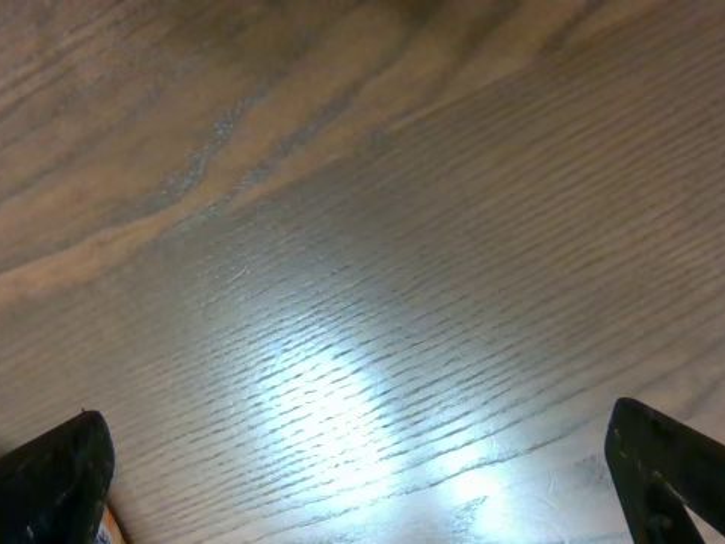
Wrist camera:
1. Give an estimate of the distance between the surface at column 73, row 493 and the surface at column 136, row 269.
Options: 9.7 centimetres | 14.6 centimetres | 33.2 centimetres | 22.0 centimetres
14.6 centimetres
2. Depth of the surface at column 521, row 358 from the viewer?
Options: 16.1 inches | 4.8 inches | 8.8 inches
8.8 inches
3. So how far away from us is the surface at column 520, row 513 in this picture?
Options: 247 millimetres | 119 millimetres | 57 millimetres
247 millimetres
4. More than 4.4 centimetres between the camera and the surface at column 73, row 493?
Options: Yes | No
Yes
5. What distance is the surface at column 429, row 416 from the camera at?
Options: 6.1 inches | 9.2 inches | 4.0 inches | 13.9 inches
9.2 inches
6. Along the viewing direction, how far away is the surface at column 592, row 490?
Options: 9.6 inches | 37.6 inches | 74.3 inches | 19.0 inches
9.6 inches
